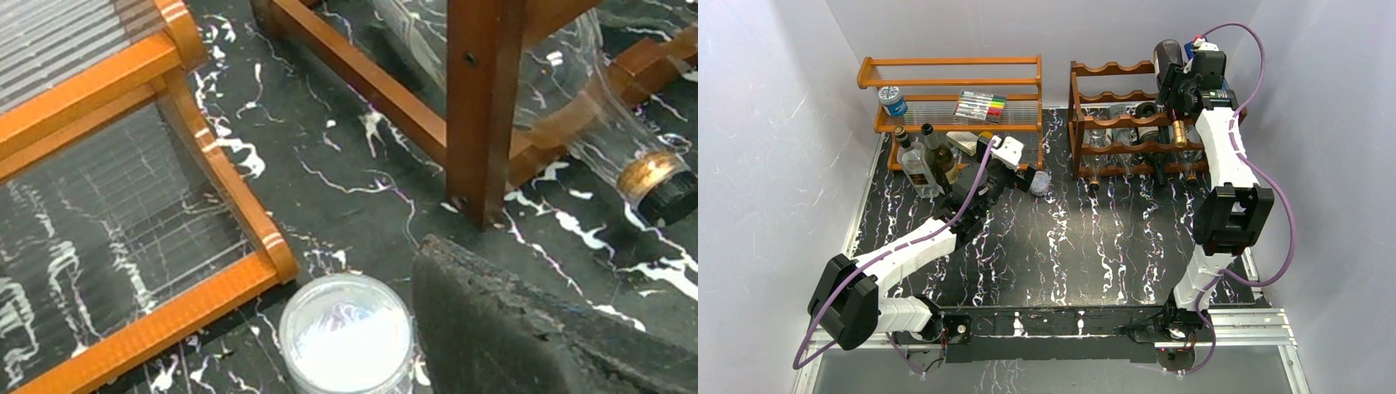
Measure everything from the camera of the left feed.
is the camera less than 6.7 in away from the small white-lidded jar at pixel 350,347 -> No
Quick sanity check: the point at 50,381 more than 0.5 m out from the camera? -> No
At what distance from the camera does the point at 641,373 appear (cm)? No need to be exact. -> 9
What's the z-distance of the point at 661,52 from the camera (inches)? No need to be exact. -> 17
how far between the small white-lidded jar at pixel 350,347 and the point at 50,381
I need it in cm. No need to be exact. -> 16
